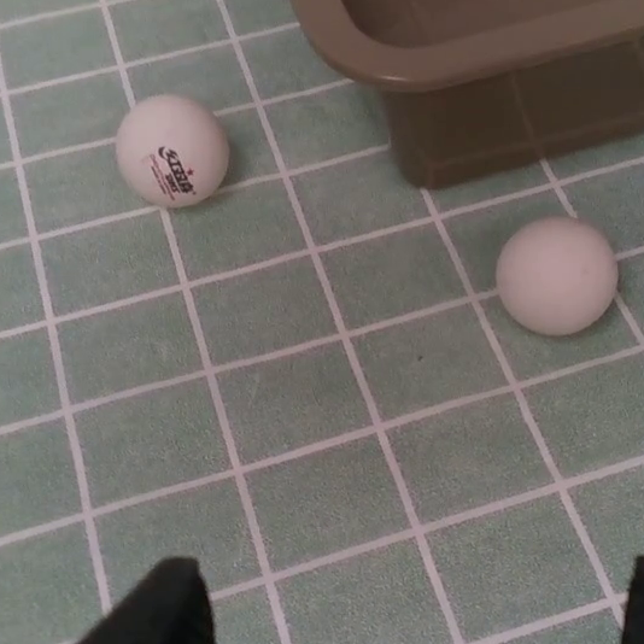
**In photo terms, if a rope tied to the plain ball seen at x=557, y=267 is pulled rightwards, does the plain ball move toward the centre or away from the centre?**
away from the centre

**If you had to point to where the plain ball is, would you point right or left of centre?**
right

